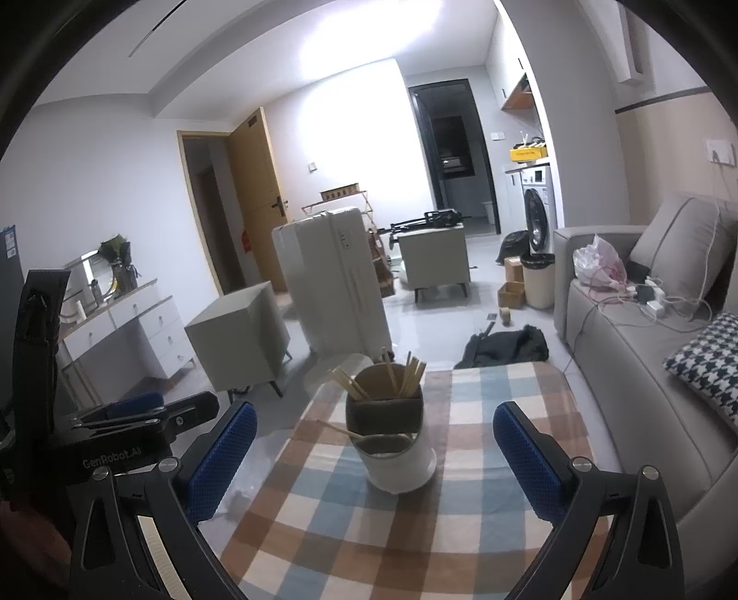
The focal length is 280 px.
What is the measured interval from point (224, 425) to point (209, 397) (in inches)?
3.13

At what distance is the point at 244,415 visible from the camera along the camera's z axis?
0.10 metres

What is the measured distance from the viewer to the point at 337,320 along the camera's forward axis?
1159 mm

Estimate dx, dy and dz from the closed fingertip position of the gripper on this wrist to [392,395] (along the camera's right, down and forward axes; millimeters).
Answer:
(21, 72, 276)

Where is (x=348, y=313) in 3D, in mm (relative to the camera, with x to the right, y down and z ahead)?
(-119, -29, 1168)

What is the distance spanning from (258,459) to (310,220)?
91.1 cm

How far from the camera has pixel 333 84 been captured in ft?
7.46

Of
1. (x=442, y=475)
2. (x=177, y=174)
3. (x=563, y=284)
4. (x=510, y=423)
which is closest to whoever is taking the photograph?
(x=510, y=423)

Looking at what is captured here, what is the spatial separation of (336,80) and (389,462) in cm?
341.6

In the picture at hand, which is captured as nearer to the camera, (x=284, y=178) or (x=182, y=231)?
(x=182, y=231)

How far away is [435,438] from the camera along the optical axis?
47.3 cm

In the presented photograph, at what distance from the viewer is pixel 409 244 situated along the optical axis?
5.865 ft

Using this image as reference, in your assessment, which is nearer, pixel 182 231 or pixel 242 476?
pixel 242 476

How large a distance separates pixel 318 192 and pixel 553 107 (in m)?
2.45

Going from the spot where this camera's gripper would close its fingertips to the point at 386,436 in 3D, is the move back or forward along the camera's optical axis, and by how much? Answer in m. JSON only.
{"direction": "forward", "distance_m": 0.235}

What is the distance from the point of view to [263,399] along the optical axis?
4.230 feet

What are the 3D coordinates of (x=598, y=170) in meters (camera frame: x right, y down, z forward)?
(1.301, -0.880, 1.105)

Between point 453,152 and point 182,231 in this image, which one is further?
point 453,152

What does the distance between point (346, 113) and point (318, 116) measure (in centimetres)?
32.4

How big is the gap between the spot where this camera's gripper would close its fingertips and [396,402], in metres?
0.26

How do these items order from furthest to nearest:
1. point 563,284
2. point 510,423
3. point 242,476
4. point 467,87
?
point 467,87, point 563,284, point 242,476, point 510,423

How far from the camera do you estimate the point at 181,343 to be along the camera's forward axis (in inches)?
65.48

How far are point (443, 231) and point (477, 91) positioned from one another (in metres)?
2.43

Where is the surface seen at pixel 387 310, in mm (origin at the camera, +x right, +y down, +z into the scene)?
(75, -72, 1979)

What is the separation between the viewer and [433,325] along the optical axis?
1618 millimetres

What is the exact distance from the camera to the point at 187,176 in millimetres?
2069

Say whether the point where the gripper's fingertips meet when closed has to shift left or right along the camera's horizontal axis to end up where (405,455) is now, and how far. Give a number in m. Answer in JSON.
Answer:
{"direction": "right", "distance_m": 0.036}
